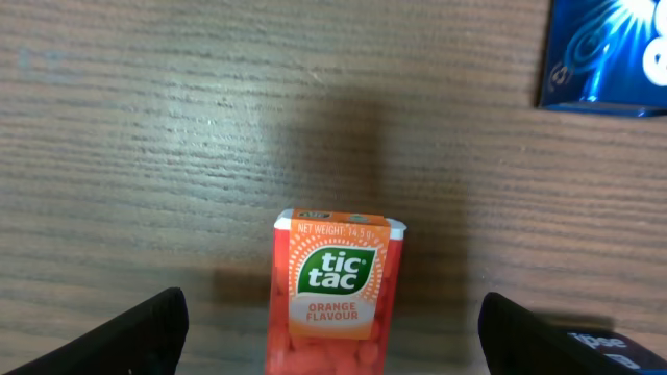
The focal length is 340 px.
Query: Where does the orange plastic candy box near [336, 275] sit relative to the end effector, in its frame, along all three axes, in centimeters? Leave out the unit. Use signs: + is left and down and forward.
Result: -0.2, -1.6, -0.2
